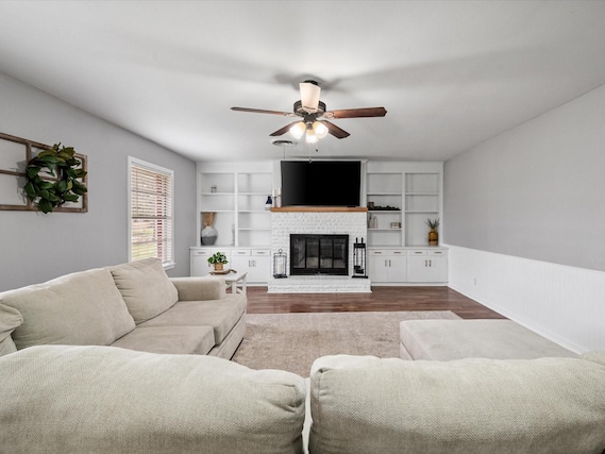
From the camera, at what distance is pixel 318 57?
2.32 meters

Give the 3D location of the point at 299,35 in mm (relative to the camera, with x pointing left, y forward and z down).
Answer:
(20, 2047, -1275)

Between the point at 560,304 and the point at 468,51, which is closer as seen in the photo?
the point at 468,51

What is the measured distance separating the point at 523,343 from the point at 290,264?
14.8 feet

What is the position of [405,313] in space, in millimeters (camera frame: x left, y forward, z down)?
(-1462, 4353, 1220)

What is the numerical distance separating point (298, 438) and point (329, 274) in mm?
5559

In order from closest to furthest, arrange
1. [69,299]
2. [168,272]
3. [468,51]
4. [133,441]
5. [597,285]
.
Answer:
[133,441], [69,299], [468,51], [597,285], [168,272]

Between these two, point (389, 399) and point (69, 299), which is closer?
point (389, 399)

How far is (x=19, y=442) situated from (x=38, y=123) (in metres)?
3.20

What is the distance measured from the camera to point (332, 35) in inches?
80.7

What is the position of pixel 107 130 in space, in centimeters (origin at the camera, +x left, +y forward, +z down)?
(239, 377, -119)

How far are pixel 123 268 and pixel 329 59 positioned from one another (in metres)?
2.38

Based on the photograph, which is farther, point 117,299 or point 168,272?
point 168,272

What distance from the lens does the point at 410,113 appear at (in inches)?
139

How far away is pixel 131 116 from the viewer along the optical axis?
11.7 feet

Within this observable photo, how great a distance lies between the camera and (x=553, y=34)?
2039 millimetres

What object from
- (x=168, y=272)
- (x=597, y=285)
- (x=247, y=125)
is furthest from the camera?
(x=168, y=272)

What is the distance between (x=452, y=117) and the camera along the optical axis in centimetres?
367

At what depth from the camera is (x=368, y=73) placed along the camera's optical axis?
2.57 meters

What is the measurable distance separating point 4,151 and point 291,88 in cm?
245

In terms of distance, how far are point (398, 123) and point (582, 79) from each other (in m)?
1.74

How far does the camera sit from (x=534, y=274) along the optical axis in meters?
3.66

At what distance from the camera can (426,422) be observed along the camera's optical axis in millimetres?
613
